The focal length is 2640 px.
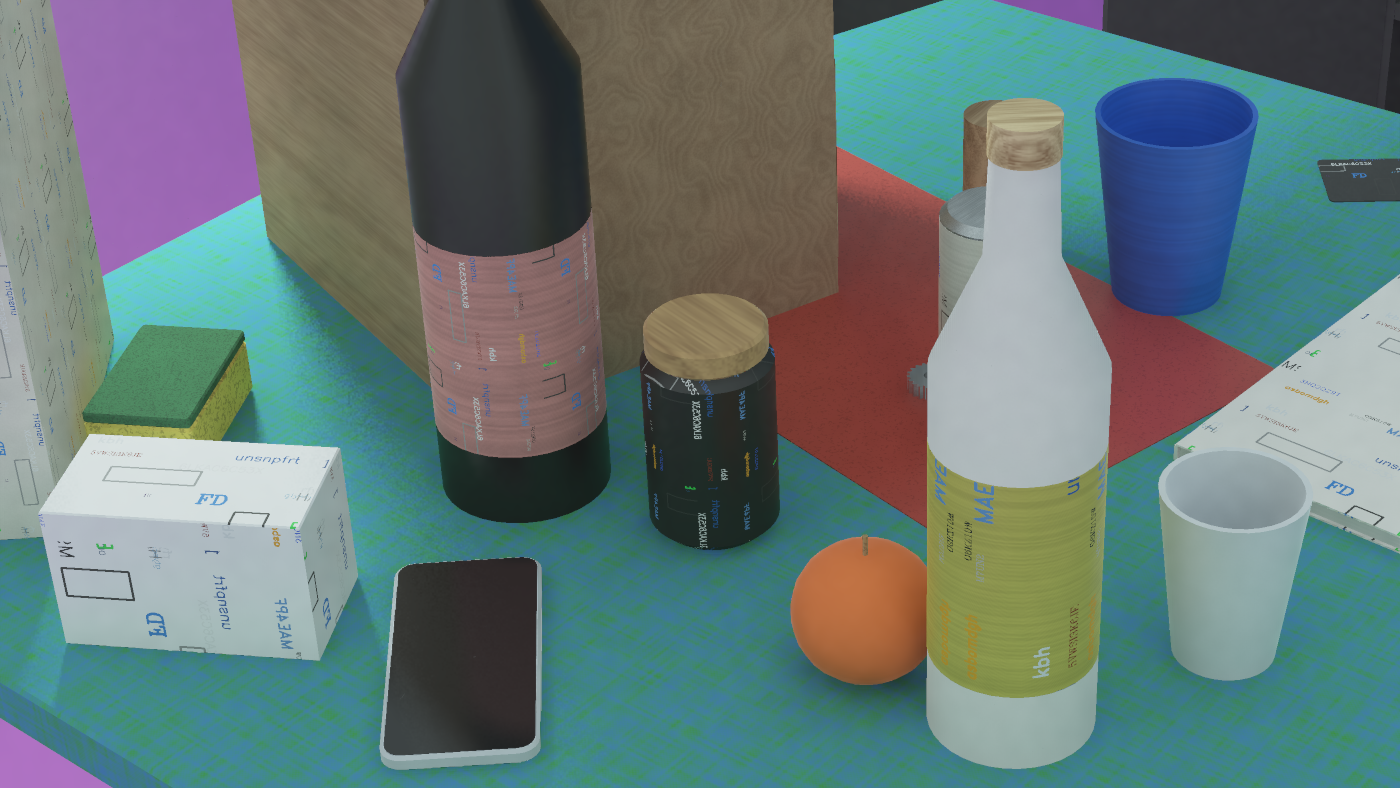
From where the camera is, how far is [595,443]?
4.389ft

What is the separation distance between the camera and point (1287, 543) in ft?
3.809

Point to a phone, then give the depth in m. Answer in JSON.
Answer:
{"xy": [464, 664], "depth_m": 1.227}

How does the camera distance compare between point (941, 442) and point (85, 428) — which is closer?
point (941, 442)

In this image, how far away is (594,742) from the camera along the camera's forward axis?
46.78 inches

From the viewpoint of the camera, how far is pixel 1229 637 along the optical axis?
1.189 meters

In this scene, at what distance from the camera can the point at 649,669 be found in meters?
1.231

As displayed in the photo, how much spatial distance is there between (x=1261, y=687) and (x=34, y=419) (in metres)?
0.607

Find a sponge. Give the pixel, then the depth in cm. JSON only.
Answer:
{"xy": [173, 385], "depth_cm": 139.2}

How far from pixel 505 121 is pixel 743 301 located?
154mm

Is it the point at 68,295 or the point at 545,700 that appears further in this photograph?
the point at 68,295

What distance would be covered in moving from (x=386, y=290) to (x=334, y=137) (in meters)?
0.089

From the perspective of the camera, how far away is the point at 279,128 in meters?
1.522

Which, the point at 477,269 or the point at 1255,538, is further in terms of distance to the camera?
the point at 477,269

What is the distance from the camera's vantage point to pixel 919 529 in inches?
51.83

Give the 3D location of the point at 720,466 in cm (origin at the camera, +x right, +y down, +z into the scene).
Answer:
(1.0, 3.5, 127.6)

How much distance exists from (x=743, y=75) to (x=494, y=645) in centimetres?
35.6

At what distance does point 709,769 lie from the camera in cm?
116.9

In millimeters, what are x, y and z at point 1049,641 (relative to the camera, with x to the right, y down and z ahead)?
(149, 106, 1125)
